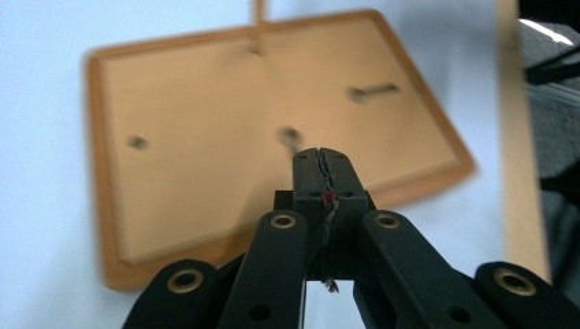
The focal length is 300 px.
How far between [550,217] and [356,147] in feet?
0.617

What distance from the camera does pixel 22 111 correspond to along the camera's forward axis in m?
0.159

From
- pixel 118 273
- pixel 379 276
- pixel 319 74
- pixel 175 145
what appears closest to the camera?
pixel 379 276

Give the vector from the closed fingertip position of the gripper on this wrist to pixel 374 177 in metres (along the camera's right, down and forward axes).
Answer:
(0.033, -0.001, 0.036)

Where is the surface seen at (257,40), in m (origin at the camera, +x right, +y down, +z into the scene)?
(-0.019, -0.073, 0.175)

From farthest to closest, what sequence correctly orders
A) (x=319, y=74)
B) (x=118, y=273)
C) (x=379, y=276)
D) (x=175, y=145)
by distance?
(x=319, y=74), (x=175, y=145), (x=118, y=273), (x=379, y=276)

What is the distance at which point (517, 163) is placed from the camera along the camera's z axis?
0.174m

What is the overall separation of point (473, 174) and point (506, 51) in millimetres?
117

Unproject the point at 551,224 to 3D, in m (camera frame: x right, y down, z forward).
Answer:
(0.199, 0.045, 0.224)

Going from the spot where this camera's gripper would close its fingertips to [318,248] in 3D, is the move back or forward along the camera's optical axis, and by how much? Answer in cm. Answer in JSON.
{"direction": "back", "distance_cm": 3.5}

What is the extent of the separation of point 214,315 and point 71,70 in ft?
0.610

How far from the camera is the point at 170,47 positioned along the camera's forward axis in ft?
0.556

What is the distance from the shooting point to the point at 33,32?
0.602 feet

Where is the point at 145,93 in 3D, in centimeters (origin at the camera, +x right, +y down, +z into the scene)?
(-7.6, -3.7, 15.6)

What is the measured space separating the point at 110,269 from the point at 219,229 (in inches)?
1.83

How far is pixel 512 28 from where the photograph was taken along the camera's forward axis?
230 millimetres

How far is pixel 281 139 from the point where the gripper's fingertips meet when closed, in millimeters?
44

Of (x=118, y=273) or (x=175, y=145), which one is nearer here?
(x=118, y=273)

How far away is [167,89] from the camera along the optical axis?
0.158m

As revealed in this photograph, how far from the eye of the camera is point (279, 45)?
0.178m

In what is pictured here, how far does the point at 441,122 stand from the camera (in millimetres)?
167

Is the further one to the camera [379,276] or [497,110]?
[497,110]

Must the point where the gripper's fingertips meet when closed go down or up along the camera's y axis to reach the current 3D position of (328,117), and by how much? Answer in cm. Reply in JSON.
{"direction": "up", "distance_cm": 3.3}

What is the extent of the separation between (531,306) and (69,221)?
168 mm

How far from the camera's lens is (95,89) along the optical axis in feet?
0.504

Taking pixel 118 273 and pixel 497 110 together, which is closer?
pixel 118 273

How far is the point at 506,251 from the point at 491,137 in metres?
0.068
